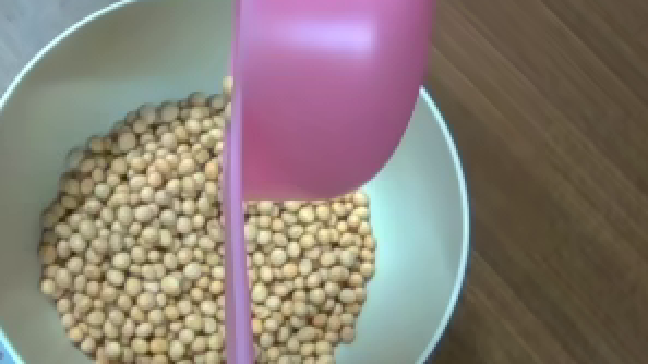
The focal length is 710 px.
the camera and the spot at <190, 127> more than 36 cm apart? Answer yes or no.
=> No.
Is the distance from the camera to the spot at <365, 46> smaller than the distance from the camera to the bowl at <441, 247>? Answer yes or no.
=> Yes.
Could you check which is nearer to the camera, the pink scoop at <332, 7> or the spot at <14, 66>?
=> pink scoop at <332, 7>
